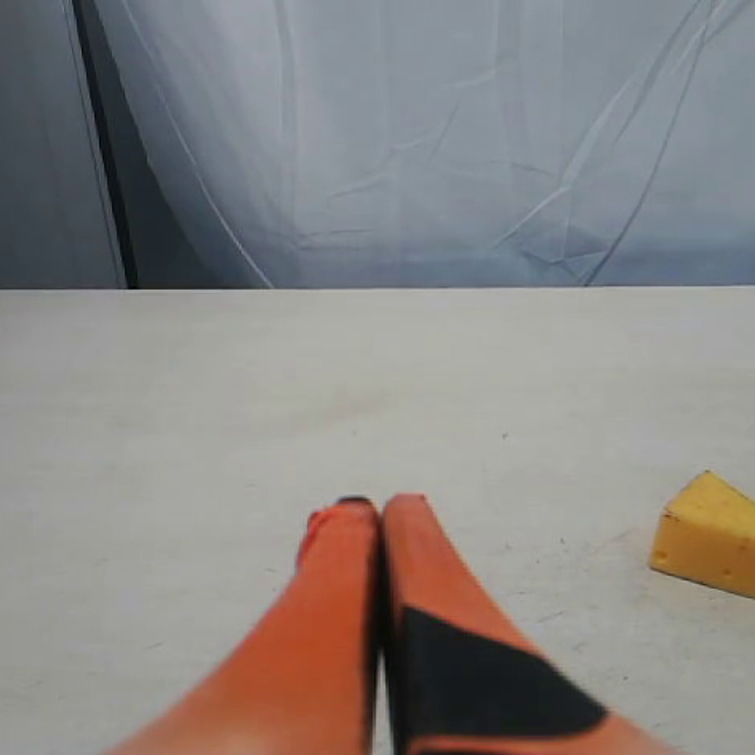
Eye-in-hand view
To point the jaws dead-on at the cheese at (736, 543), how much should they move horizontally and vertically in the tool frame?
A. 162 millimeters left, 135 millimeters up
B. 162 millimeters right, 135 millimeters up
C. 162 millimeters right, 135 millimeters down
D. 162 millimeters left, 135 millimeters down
C.

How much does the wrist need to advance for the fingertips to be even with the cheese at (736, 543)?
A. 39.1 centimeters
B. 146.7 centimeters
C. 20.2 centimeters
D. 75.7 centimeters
C.

